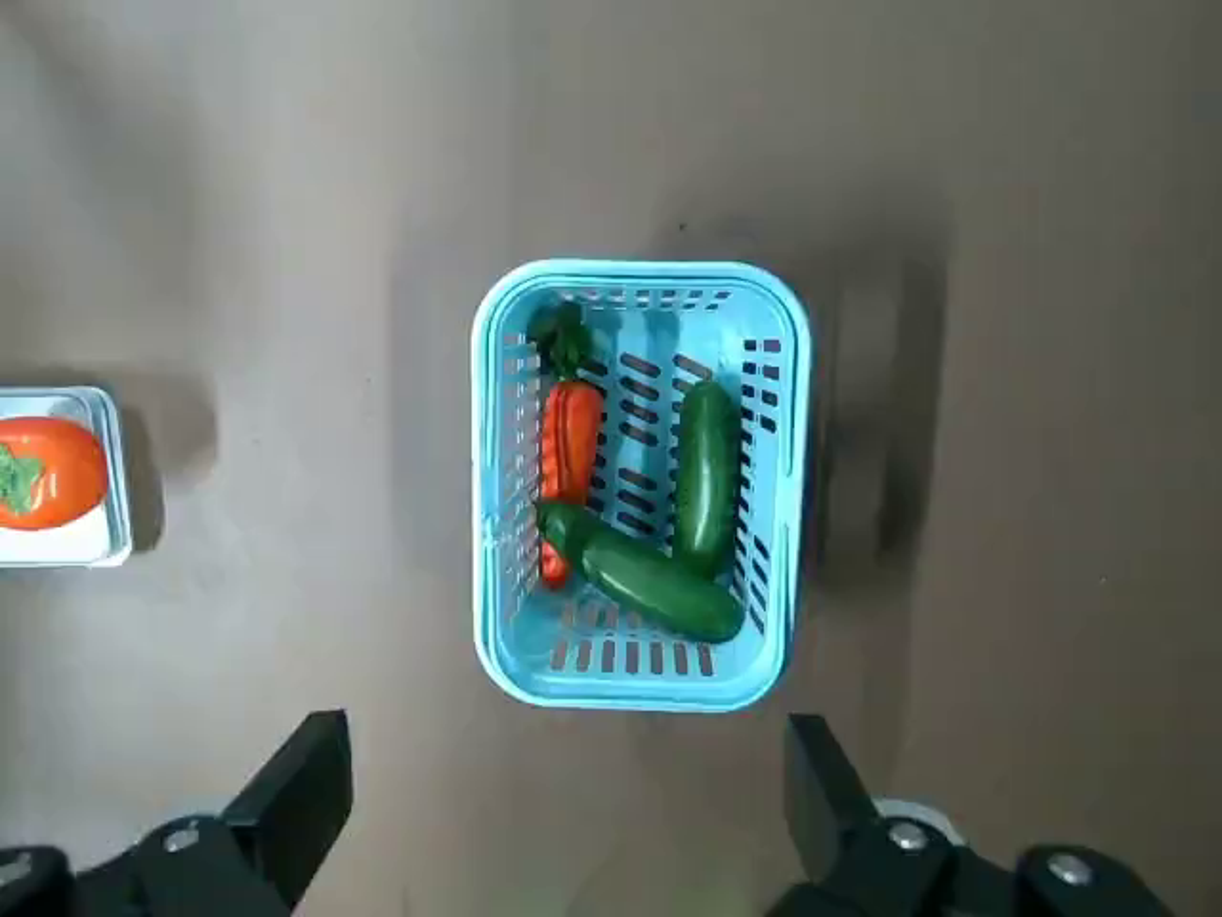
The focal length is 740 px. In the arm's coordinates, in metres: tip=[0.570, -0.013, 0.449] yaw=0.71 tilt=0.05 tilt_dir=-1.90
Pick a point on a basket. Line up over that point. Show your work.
Basket: at (501, 633)
Spot straight below the gripper: (627, 452)
Error right in the picture ≈ -0.079 m
Error up in the picture ≈ -0.098 m
Picture right, in the arm's axes = (cos(yaw), sin(yaw)) = (cos(0.71), sin(0.71)) = (0.758, 0.652)
Picture up, in the arm's axes = (-sin(yaw), cos(yaw)) = (-0.652, 0.758)
Move = error right × picture right + error up × picture up = -0.079 × (0.758, 0.652) + (-0.098) × (-0.652, 0.758) = (0.004, -0.126) m
New position = tip + move = (0.570, -0.013) + (0.004, -0.126) = (0.574, -0.139) m
Length of the move = √(0.004² + (-0.126)²) = 0.126 m
Lined up before the move (within 0.02 m)? 0.126 ≥ 0.02, so no
